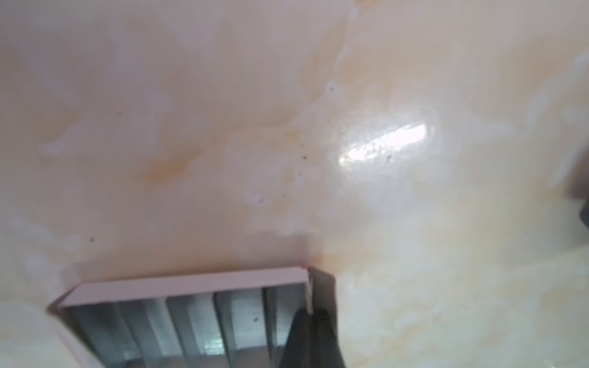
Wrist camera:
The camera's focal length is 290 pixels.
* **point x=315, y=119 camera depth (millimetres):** 75
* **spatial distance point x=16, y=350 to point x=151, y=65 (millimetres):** 101
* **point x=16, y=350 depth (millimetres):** 102
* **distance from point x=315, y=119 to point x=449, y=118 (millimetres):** 38
